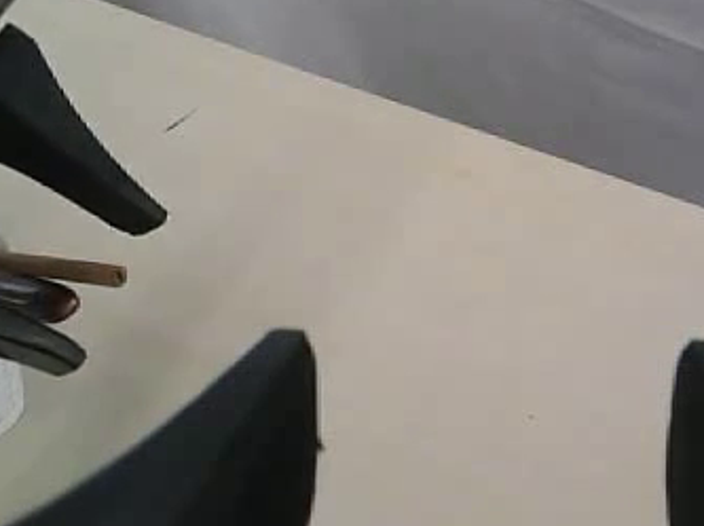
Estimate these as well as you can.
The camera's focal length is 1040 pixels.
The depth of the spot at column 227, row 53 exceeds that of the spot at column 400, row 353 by 139 mm.
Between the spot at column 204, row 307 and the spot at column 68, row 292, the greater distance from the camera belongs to the spot at column 204, row 307.
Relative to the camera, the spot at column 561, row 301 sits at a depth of 508 mm.
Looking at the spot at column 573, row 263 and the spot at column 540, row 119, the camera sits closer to the spot at column 573, row 263.
